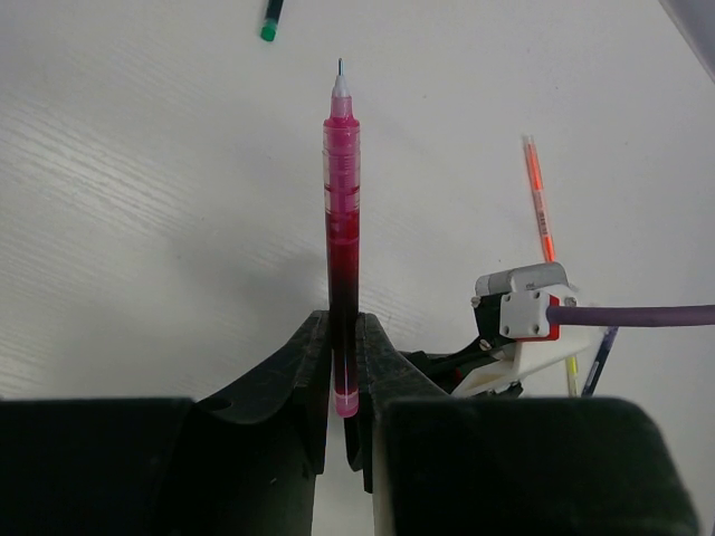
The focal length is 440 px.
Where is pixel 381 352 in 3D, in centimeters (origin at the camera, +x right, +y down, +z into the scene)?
(0.5, 1.9, 10.5)

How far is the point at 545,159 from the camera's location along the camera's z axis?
17.42 inches

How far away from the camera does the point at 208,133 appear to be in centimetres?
28.7

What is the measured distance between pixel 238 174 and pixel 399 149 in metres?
0.14

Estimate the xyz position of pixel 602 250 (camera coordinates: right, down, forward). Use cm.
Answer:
(27.5, -2.7, 49.3)

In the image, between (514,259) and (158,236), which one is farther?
(514,259)

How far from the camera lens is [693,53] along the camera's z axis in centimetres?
57.3

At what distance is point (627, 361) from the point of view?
52.2 cm

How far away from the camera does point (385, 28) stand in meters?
0.35

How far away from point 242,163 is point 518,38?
12.00 inches

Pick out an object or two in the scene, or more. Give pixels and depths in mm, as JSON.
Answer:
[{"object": "orange pen", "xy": [539, 200], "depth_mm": 435}, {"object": "pink-red pen", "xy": [342, 223], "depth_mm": 118}]

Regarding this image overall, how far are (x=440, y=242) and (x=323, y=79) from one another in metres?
0.16

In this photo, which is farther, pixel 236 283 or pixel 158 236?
pixel 236 283

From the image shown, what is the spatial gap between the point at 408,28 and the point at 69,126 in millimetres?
262

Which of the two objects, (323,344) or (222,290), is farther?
(222,290)

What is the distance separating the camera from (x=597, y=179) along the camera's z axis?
48.4cm

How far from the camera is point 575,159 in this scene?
46.5 centimetres

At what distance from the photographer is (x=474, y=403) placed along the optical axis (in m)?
0.03
